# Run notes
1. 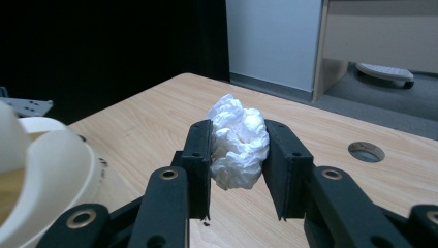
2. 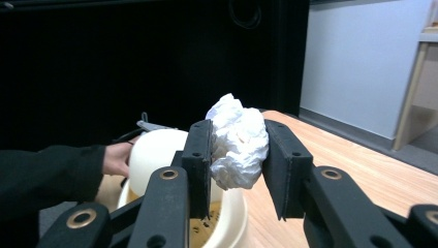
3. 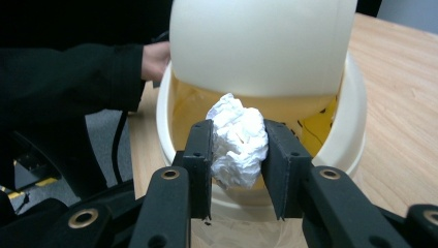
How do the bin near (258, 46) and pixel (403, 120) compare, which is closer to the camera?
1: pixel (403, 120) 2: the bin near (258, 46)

2

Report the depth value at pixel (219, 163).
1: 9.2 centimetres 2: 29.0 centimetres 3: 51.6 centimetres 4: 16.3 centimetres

1

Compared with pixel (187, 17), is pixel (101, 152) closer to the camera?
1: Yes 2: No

2

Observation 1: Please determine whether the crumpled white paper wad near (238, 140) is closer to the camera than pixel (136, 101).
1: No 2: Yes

2

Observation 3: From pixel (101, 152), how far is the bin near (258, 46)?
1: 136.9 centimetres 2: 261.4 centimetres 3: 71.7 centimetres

1

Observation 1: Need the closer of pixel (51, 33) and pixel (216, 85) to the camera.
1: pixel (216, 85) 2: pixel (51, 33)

1

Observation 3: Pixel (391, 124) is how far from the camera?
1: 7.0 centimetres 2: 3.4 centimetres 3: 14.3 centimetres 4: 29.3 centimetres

4

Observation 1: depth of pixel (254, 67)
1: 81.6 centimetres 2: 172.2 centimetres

2

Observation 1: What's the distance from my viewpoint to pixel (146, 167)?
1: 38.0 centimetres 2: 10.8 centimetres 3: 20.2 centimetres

1

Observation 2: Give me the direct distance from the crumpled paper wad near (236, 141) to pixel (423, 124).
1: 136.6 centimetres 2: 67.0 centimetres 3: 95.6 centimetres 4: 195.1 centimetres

4

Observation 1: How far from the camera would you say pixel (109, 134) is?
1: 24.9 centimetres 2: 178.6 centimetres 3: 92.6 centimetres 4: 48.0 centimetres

4

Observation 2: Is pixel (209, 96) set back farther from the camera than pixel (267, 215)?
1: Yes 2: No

1

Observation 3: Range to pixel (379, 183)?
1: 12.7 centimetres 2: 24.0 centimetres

2

